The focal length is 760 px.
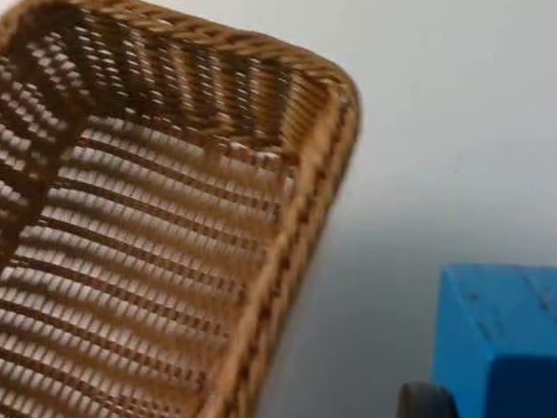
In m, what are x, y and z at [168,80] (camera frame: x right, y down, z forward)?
(-0.067, -0.078, 0.473)

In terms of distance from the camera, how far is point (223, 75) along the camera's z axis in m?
0.443

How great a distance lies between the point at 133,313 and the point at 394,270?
160mm

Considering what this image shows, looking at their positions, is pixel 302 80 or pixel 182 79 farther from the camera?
pixel 182 79

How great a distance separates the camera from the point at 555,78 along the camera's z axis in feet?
1.624

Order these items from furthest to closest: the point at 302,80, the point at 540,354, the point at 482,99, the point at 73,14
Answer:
the point at 482,99 → the point at 73,14 → the point at 302,80 → the point at 540,354

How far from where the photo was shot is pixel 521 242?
44.9 centimetres

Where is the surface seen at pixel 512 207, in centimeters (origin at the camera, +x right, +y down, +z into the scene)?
(14.3, -0.1, 46.1)

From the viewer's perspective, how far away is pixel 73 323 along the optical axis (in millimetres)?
465

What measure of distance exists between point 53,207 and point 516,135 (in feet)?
0.991

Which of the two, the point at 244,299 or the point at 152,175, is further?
the point at 152,175

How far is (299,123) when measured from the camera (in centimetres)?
44.9

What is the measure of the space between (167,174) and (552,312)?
16.10 inches

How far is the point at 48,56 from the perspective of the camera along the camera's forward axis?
1.555 feet

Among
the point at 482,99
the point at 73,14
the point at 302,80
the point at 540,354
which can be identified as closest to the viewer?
the point at 540,354

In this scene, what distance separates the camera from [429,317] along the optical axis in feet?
1.450

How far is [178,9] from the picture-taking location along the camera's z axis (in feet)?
1.981

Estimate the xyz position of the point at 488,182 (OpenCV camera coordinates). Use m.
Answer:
(0.131, -0.017, 0.473)

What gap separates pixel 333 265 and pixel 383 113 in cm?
11.5

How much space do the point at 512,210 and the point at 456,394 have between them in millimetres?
367

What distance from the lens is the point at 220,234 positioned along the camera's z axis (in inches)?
18.61

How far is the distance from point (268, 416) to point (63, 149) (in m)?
0.219

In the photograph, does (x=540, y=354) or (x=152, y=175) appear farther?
(x=152, y=175)
